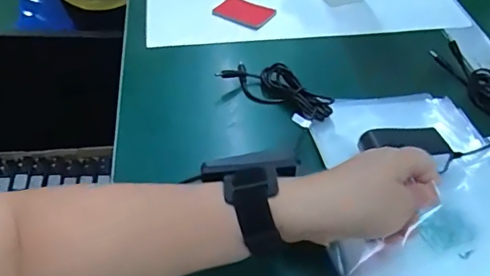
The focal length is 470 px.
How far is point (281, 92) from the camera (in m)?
0.477
